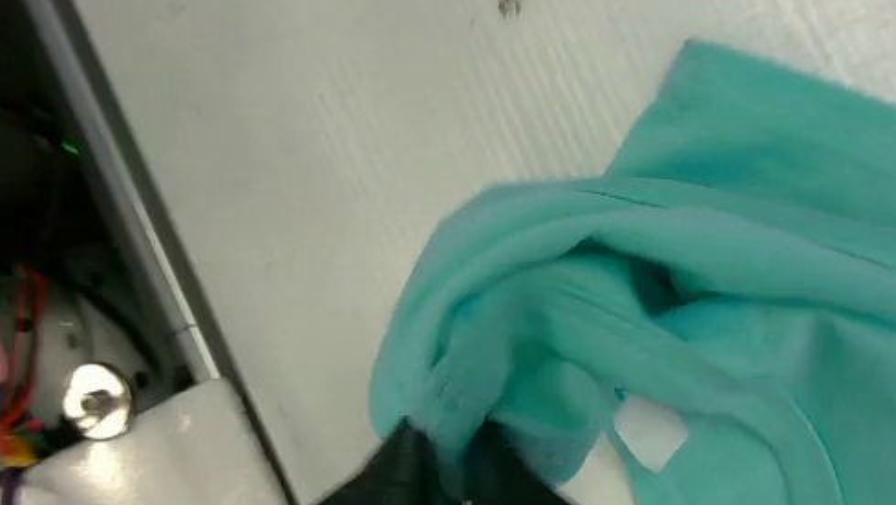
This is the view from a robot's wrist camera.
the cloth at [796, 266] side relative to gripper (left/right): Right.
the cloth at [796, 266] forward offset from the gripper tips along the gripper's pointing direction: 4.4 cm.
